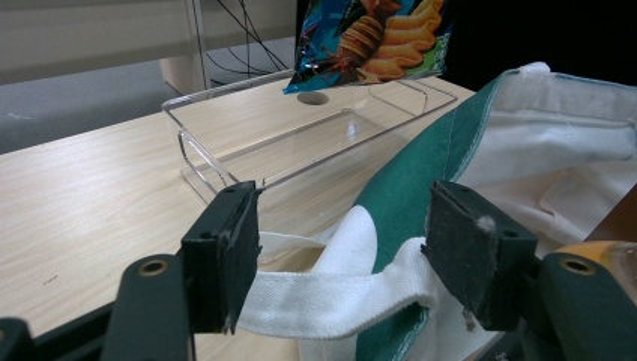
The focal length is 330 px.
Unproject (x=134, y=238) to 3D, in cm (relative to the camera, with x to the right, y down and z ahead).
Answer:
(-15.2, 4.8, 26.8)

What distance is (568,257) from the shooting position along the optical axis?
64mm

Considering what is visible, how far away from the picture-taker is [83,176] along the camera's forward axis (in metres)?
0.323

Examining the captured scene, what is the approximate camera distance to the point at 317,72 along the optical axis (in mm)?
301

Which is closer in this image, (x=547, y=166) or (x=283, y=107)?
(x=547, y=166)

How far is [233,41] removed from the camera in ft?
5.322

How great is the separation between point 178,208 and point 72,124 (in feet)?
5.583

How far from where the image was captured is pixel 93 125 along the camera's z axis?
1.589 m

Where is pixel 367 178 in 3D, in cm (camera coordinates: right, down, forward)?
(5.3, -0.3, 35.2)

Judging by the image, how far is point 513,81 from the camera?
0.191 metres

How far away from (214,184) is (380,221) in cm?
20.9

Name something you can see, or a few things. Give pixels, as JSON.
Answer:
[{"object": "clear plastic tray", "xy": [248, 119]}]

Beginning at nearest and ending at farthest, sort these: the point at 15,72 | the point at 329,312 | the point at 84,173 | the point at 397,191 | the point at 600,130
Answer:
the point at 329,312 → the point at 397,191 → the point at 600,130 → the point at 84,173 → the point at 15,72

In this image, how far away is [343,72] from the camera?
0.300 m

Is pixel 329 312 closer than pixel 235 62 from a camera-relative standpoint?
Yes

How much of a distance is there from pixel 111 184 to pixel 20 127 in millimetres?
1730

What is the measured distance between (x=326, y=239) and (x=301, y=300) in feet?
0.542

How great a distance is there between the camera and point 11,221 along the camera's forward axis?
0.894 feet
